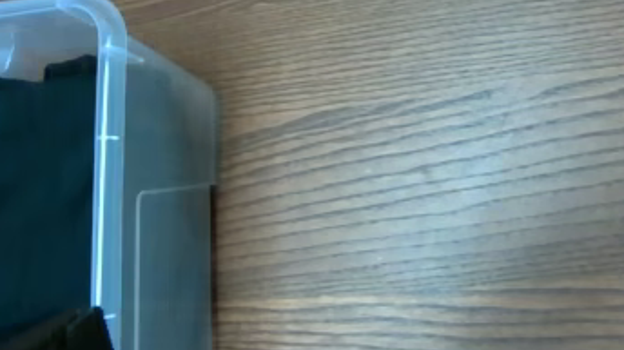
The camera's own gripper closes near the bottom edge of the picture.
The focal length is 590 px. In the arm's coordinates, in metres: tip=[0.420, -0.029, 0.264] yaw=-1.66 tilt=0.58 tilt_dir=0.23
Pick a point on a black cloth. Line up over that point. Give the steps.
Black cloth: at (37, 115)
Where the gripper would land: (471, 235)
Offset right in the picture ≈ -0.249 m
Offset up in the picture ≈ 0.069 m
Picture right, in the arm's axes = (cos(yaw), sin(yaw)) = (cos(-1.66), sin(-1.66)) = (-0.089, -0.996)
Picture up, in the arm's axes = (-sin(yaw), cos(yaw)) = (0.996, -0.089)
Move = offset right × picture right + offset up × picture up = -0.249 × (-0.089, -0.996) + 0.069 × (0.996, -0.089) = (0.091, 0.242) m
New position = tip + move = (0.420, -0.029) + (0.091, 0.242) = (0.511, 0.213) m
Length of the move = √(0.091² + 0.242²) = 0.259 m
Lined up already (within 0.02 m)? 0.259 ≥ 0.02, so no
